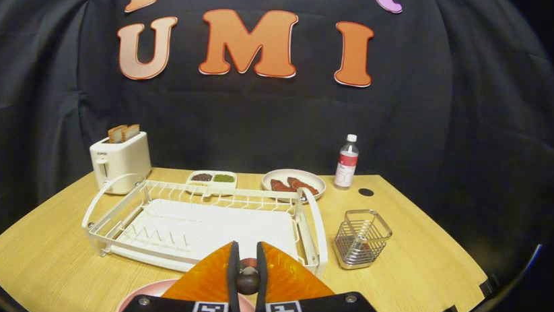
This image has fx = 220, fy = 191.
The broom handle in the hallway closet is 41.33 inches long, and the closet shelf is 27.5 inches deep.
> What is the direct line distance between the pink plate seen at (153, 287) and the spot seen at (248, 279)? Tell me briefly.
Around 9.5 in, point to point.
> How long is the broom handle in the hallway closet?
The broom handle is 41.33 inches long.
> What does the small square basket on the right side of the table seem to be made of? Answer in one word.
Metal
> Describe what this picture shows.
A gripper with orange fingers reaches over a wooden-looking table holding several kitchen items, with a black curtain and large letters behind it.
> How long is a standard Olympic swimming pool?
A standard Olympic swimming pool is 50 meters long.
